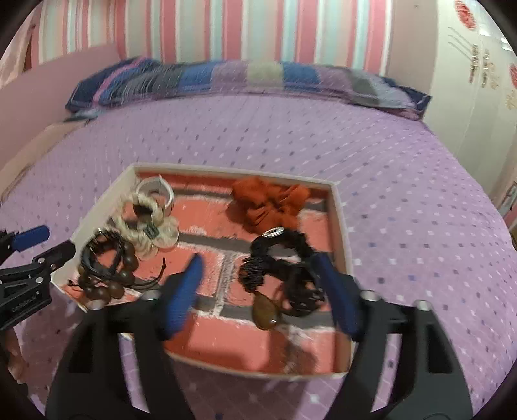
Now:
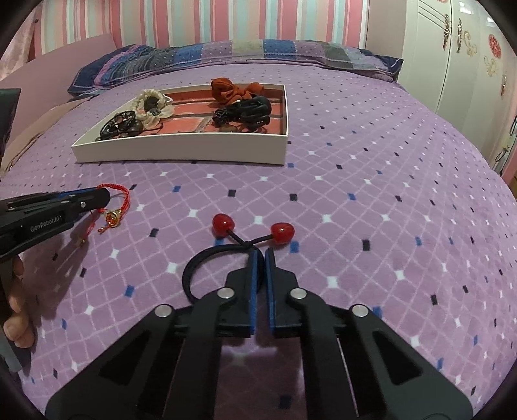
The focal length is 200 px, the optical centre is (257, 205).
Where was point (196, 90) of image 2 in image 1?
[208, 175]
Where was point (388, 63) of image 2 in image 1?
[415, 98]
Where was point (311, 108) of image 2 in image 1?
[365, 226]
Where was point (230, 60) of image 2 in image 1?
[244, 89]
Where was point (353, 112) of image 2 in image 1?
[408, 224]
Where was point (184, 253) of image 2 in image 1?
out of view
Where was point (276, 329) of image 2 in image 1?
on the gripper
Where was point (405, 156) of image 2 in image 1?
[452, 305]
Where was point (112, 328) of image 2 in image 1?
out of view
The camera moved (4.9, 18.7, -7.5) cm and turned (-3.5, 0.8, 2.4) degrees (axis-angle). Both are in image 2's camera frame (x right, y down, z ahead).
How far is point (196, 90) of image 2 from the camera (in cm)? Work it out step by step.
Match in image 1: (208, 175)
Lens distortion: too large to triangulate
Estimated depth ≈ 36.1 cm
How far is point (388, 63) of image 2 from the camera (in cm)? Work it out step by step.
Match in image 1: (415, 98)
Lens distortion: too large to triangulate
Estimated depth ≈ 76.7 cm
